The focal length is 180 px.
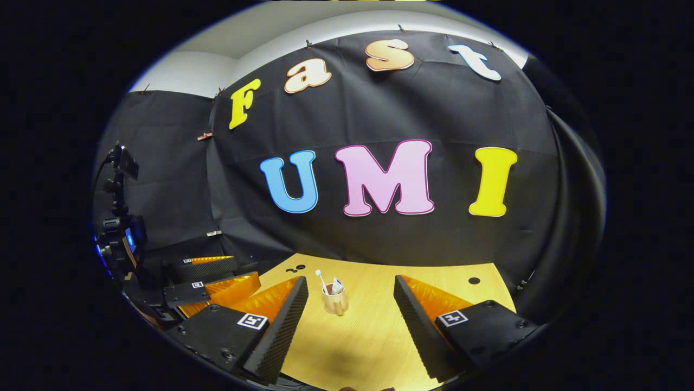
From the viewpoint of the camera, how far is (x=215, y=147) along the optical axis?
817 mm

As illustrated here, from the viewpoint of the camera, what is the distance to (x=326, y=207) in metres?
0.735

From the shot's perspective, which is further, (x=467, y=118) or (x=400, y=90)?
(x=400, y=90)

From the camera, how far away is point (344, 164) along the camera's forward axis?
64.3 centimetres

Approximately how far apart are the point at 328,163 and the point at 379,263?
56.7 centimetres

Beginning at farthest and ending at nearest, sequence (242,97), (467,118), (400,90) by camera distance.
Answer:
1. (242,97)
2. (400,90)
3. (467,118)

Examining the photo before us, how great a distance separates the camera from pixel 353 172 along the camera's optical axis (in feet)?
2.106

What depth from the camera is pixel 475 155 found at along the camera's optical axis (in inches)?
18.49

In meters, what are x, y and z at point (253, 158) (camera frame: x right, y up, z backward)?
(-0.470, 0.238, -0.760)

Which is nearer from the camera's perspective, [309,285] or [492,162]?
[492,162]

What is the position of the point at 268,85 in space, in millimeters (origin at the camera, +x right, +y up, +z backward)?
(-382, 624, -599)

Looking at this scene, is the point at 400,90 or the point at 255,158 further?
the point at 255,158

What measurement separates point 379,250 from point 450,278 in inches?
13.85

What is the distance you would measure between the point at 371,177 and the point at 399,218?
20.6 cm

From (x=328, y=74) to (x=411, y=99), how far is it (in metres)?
0.357

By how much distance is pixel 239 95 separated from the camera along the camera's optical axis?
65.9 cm

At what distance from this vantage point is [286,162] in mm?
713

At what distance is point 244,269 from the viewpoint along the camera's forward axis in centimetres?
93.1

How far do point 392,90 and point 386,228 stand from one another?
60.3cm

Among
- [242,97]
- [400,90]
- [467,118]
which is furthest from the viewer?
[242,97]

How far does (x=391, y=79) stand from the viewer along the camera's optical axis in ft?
1.554

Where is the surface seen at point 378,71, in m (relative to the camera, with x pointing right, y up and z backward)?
(0.117, 0.548, -0.477)

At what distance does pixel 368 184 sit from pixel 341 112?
332 mm
